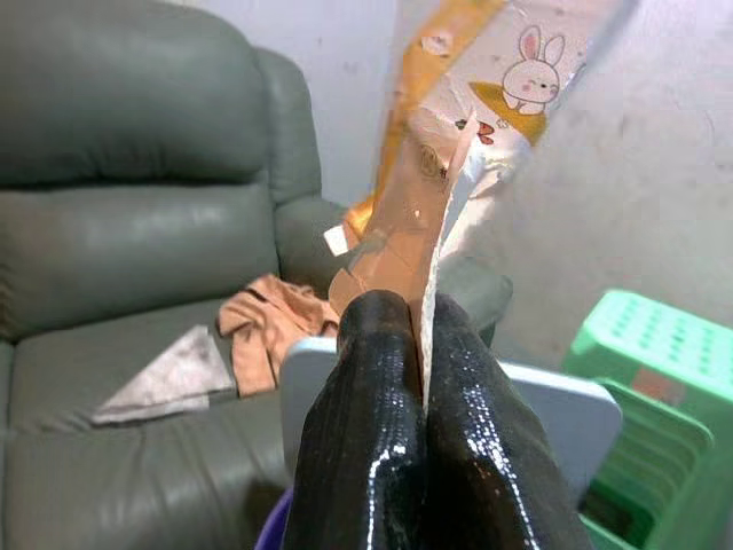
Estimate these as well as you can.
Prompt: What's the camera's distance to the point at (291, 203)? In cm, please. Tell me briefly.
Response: Somewhere near 110.4cm.

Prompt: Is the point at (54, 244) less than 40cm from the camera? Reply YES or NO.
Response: NO

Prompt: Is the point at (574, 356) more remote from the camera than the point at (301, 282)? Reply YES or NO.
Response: NO

